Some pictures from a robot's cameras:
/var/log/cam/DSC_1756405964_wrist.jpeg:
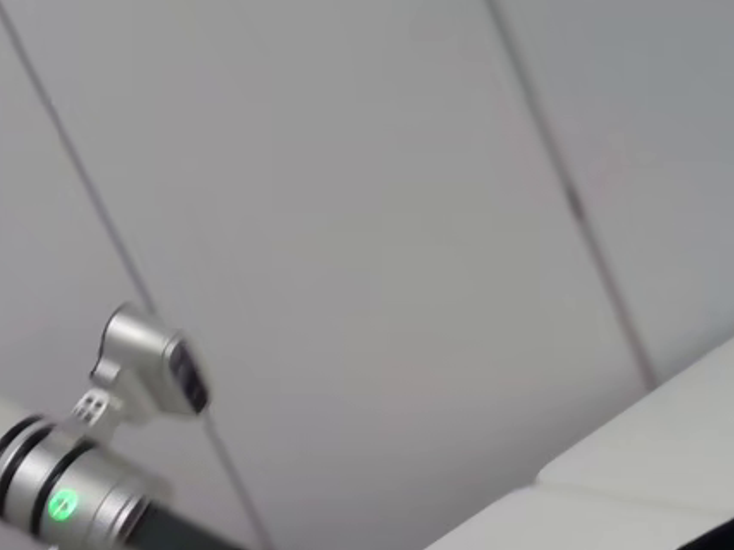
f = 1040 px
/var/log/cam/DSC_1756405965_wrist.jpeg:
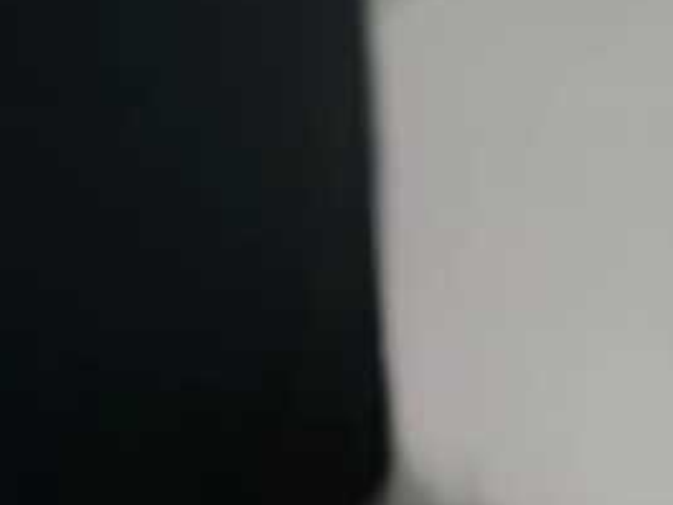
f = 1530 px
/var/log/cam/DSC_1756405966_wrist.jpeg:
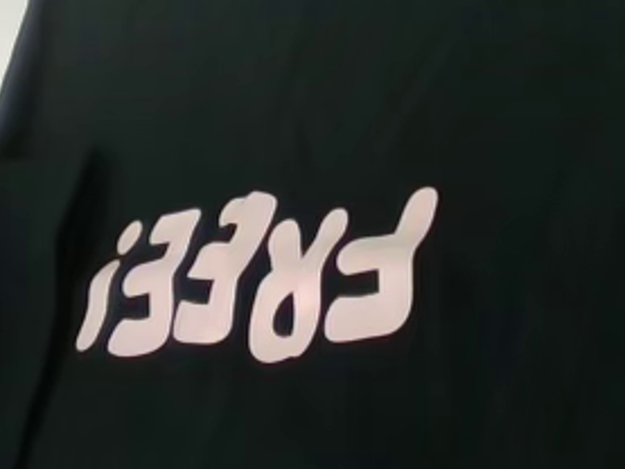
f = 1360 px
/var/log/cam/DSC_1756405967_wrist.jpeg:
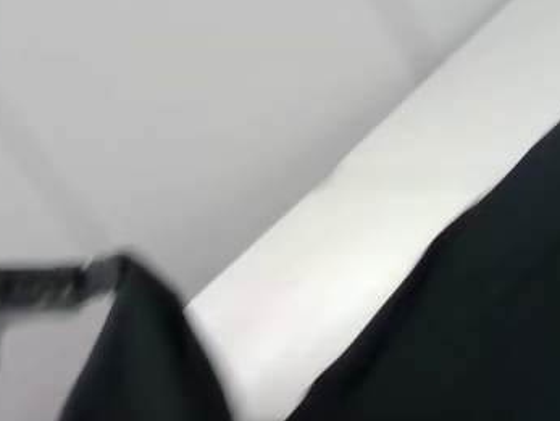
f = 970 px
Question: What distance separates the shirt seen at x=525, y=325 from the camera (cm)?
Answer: 56.4 cm

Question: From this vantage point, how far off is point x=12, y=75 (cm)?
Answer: 94.5 cm

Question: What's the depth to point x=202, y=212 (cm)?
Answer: 103.7 cm

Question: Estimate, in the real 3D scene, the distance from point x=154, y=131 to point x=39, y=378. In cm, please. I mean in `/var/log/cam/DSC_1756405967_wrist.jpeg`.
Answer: 29.1 cm

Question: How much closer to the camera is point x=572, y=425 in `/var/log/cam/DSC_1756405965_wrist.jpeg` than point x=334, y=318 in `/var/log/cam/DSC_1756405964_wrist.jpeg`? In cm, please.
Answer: 59.8 cm

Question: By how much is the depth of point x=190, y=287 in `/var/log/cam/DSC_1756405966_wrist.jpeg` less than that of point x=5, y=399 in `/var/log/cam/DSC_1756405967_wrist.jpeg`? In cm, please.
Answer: 57.7 cm

